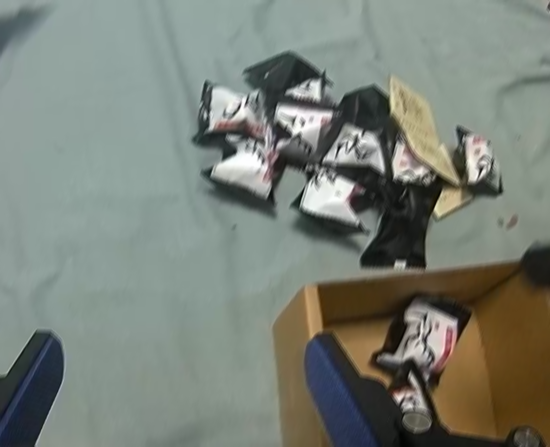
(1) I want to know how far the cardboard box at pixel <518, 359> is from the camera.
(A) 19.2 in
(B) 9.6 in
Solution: (B)
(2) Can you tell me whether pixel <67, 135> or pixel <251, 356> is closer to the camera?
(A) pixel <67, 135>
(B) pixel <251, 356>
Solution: (B)
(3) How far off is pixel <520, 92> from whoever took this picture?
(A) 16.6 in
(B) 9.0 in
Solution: (A)
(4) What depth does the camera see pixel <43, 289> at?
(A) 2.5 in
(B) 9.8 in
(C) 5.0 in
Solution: (B)
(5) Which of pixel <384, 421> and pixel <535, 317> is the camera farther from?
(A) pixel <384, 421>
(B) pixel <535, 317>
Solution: (B)
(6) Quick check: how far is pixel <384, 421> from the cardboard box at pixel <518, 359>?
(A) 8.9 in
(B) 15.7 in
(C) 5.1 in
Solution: (A)
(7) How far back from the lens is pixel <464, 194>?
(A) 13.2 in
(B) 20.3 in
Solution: (A)
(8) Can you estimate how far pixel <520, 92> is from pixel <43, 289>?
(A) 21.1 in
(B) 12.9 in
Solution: (A)
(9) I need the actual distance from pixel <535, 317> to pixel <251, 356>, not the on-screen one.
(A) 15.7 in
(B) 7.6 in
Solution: (B)
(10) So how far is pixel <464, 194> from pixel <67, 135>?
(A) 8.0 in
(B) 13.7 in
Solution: (B)
